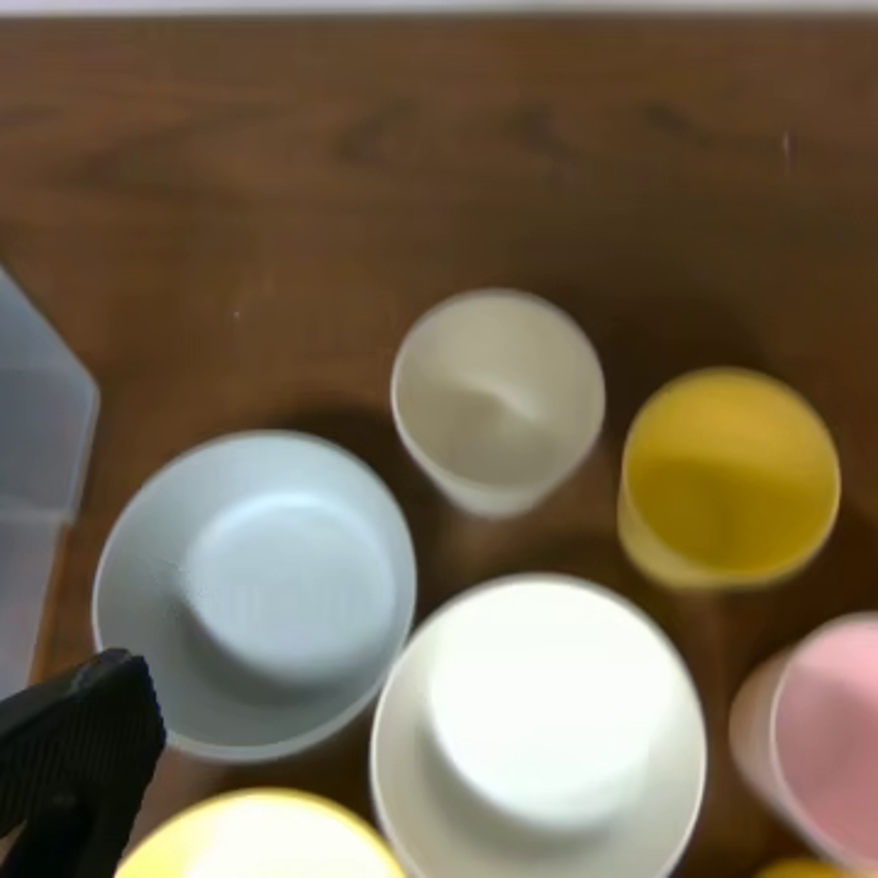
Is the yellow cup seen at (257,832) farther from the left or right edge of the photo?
right

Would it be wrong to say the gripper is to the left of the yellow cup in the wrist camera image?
yes

